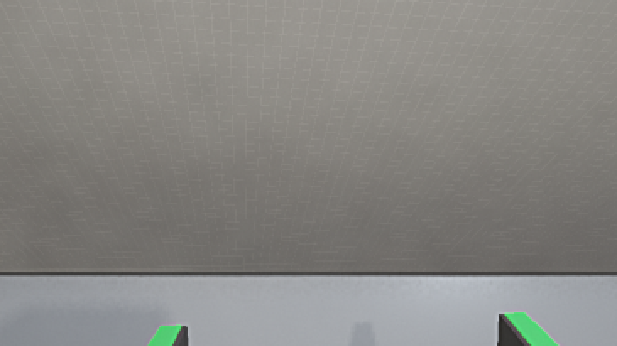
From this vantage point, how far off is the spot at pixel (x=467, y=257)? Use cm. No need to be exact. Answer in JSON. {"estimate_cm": 100}
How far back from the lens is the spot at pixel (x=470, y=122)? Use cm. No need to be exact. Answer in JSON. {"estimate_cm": 59}
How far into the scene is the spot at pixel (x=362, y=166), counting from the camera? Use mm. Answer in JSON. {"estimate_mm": 674}
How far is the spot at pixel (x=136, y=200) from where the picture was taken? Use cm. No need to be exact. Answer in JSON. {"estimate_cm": 73}
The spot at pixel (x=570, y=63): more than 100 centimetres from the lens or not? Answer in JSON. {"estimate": false}
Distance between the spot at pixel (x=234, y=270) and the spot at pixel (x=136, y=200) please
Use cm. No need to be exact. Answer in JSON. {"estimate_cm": 34}
